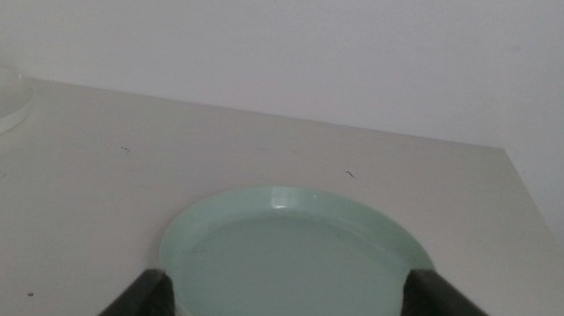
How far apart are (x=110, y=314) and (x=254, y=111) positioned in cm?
56.2

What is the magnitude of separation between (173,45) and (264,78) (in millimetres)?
106

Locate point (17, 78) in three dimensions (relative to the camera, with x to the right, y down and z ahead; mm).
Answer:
(-280, -84, 605)

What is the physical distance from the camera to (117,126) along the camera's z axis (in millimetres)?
573

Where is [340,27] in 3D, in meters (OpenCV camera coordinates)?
(0.061, -0.136, 0.605)

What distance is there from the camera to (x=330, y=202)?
0.48 metres

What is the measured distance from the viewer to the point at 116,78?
0.66 meters

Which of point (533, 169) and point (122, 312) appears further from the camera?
point (533, 169)

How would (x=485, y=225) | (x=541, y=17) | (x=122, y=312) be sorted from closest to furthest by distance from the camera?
(x=122, y=312) → (x=485, y=225) → (x=541, y=17)

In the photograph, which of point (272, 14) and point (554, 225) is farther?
point (554, 225)

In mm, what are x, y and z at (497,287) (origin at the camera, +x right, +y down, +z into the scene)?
(156, 94, 429)

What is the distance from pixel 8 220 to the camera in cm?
41.5

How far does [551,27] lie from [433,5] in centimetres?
11.8

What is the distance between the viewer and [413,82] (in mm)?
626

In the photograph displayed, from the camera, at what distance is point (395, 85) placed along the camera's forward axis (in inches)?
24.75

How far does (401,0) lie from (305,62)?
11.6cm

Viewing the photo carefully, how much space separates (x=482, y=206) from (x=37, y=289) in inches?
14.88

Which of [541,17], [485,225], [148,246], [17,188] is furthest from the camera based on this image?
[541,17]

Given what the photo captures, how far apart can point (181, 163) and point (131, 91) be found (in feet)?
0.57

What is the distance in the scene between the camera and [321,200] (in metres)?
0.48

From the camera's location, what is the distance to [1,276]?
1.196ft

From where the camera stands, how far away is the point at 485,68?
613 mm
